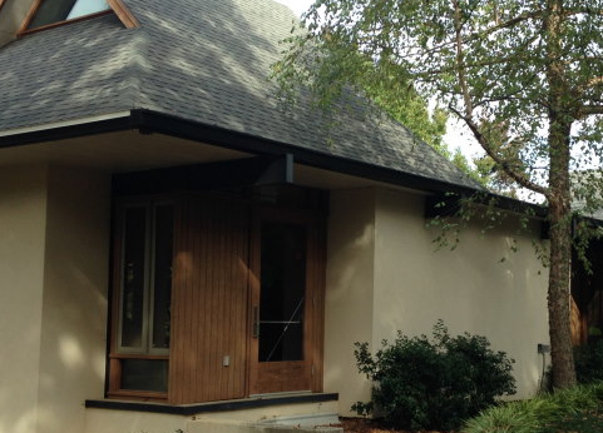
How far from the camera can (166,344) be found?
10014mm

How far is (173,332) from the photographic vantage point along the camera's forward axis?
381 inches

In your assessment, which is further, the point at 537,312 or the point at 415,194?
the point at 537,312

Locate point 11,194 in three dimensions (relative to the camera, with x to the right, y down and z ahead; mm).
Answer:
(-3274, -241, 10352)

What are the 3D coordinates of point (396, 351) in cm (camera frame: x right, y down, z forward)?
(122, 173, 1120)

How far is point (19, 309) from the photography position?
10003mm

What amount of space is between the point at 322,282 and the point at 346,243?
0.63 m

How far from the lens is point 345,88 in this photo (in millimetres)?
14158

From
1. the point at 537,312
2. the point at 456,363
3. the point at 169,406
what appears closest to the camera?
the point at 169,406

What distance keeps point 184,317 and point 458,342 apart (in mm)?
4161

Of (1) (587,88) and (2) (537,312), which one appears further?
(2) (537,312)

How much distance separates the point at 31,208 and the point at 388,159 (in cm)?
454

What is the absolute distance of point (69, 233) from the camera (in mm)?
10160

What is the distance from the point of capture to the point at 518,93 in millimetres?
10420

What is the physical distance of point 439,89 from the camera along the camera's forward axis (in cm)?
1126

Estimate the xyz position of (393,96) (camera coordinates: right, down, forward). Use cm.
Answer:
(129, -169, 1250)

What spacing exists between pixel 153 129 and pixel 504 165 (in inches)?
215

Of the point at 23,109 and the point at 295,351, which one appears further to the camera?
the point at 295,351

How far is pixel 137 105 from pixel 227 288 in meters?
2.92

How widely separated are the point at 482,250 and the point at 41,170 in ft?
22.8

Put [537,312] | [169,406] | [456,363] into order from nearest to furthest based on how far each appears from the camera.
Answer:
[169,406] < [456,363] < [537,312]

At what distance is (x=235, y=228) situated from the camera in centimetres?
1061

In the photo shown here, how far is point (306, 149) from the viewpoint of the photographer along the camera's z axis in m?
9.74
